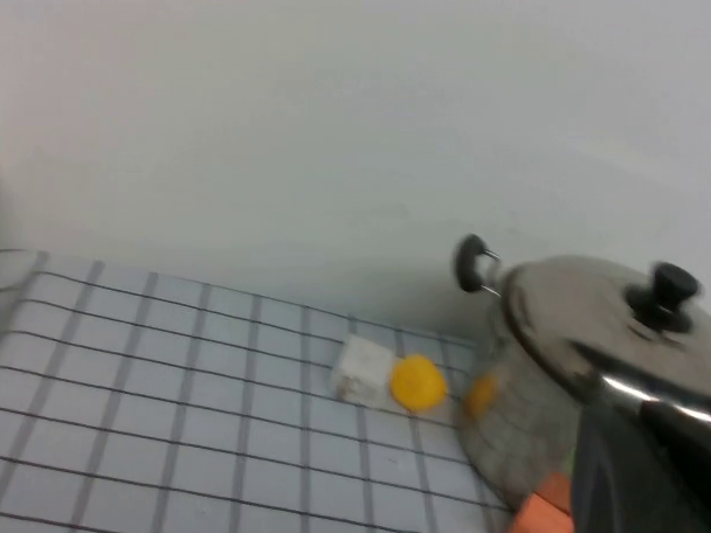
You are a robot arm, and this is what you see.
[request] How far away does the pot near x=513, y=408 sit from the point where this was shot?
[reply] 57.1 centimetres
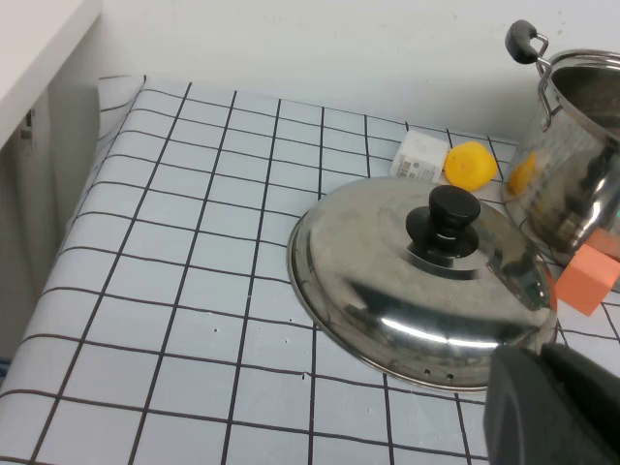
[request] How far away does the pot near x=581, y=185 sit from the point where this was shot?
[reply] 50.7 centimetres
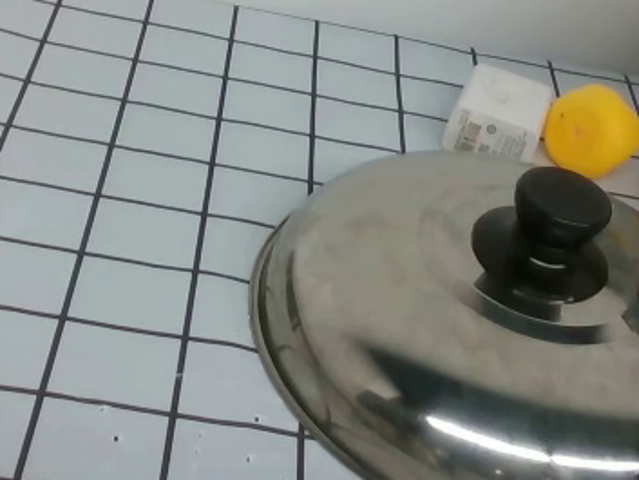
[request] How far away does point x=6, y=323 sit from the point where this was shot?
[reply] 44.4 centimetres
